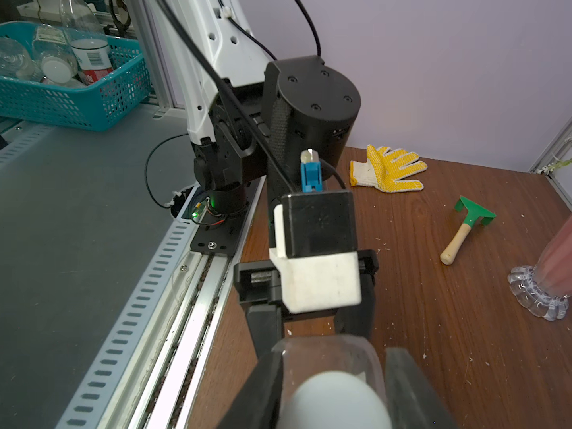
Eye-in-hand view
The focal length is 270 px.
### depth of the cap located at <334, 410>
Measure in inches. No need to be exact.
3in

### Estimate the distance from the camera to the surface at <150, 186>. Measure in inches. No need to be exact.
22in

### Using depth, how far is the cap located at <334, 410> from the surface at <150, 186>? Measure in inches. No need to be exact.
23in

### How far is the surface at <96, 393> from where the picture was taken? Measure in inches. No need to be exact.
13in

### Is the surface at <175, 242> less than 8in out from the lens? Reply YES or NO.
NO

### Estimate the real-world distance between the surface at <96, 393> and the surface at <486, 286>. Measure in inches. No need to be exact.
22in

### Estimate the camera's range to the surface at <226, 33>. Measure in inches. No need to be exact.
10in

